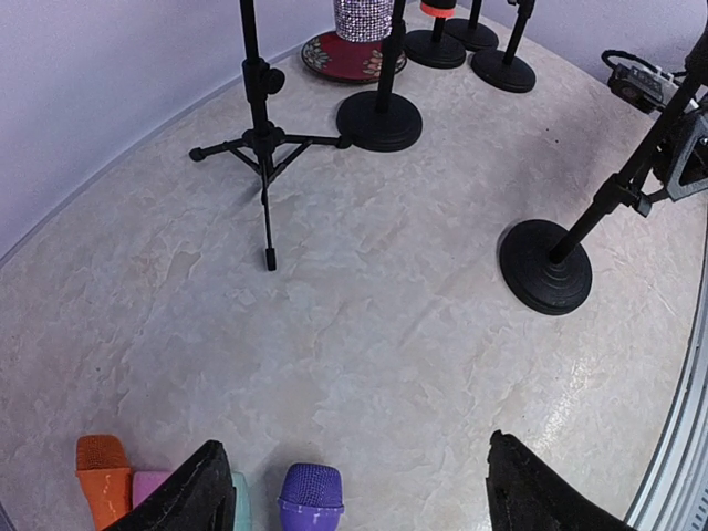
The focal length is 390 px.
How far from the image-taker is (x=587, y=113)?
553mm

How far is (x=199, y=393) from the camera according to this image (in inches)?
12.17

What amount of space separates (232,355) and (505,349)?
0.821 feet

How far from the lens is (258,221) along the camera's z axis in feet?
1.301

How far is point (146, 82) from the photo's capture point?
16.40 inches

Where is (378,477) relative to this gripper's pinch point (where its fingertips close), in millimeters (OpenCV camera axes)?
(18, 121, 193)

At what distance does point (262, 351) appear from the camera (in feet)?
1.091

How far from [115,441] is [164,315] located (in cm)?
12.8

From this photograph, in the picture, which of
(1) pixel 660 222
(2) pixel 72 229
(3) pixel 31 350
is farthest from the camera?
(1) pixel 660 222

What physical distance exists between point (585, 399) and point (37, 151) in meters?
0.659

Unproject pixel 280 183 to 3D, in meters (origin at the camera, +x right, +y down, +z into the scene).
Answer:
(-0.083, -0.092, 0.423)

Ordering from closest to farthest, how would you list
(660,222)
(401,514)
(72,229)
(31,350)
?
1. (401,514)
2. (31,350)
3. (72,229)
4. (660,222)

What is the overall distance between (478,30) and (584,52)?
26.9cm

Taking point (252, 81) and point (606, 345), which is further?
point (606, 345)

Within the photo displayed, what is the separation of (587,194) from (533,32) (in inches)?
19.96

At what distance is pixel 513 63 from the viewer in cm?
56.9

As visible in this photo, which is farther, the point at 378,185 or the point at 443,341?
the point at 378,185

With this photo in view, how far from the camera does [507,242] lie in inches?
15.24

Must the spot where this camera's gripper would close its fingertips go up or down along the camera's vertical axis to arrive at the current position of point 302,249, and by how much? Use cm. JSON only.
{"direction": "up", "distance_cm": 6.7}

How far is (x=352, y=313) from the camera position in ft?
1.165

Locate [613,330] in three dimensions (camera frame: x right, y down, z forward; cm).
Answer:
(28.4, 7.0, 36.2)

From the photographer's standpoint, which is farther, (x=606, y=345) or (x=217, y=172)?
(x=217, y=172)

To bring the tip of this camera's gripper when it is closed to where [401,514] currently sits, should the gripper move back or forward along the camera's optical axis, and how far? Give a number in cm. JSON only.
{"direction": "forward", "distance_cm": 17.7}

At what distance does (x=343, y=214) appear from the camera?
16.05 inches

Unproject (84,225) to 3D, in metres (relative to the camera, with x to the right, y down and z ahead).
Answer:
(-0.317, -0.048, 0.381)

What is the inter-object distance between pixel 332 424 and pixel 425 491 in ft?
0.319

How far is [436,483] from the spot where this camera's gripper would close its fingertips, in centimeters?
24.0
